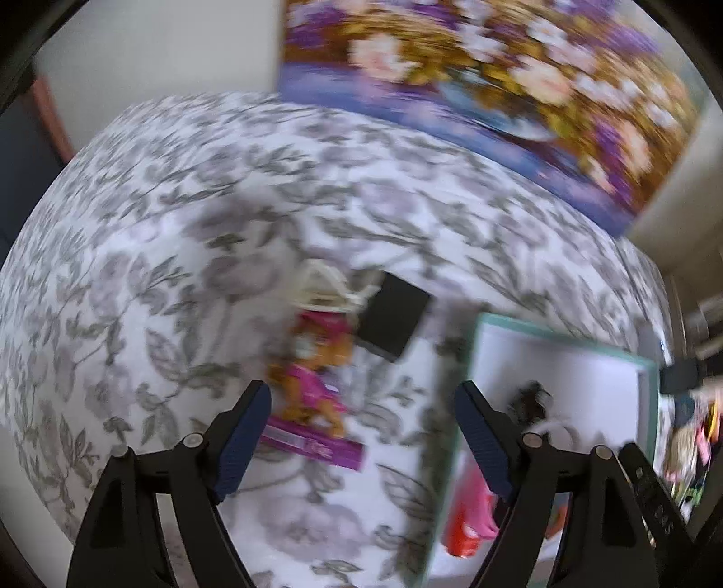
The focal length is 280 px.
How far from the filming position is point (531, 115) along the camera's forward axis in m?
0.232

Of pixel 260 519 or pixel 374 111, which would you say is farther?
pixel 374 111

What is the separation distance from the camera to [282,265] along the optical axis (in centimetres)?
21.9

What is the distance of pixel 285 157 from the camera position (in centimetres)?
27.1

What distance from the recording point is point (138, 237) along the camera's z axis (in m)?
0.214

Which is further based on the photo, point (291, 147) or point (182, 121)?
point (182, 121)

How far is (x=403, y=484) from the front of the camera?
0.166 metres

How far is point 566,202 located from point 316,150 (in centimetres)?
35.4

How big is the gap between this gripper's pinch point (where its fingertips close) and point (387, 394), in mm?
67

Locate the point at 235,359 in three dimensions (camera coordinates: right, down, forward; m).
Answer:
(-0.092, 0.035, 0.188)

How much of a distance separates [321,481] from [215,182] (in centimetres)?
30.2

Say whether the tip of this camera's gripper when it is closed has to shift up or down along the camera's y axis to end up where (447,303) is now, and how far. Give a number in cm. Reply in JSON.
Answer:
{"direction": "up", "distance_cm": 4.1}

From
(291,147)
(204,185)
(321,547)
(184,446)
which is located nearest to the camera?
(184,446)

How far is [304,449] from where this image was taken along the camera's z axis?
0.528 feet

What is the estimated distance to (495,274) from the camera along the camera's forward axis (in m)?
0.236

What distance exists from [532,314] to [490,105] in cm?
26.0

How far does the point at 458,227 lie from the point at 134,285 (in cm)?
31.6

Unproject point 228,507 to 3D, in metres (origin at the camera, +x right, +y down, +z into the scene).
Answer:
(-0.094, 0.140, 0.145)

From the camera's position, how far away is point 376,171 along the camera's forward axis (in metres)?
0.270

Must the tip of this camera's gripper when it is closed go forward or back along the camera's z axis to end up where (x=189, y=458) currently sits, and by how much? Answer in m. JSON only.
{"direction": "back", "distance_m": 0.070}

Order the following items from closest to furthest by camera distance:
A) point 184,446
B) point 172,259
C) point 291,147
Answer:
point 184,446 < point 172,259 < point 291,147

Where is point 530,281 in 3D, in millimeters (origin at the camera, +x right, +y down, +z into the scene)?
(169, -30, 238)

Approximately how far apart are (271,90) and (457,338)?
1.543ft

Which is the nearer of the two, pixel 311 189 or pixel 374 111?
pixel 311 189

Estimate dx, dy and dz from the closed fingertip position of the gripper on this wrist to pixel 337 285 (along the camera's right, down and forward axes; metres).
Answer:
(-0.014, -0.050, 0.037)

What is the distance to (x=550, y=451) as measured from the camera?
0.061 m

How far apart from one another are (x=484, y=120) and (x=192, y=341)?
402 millimetres
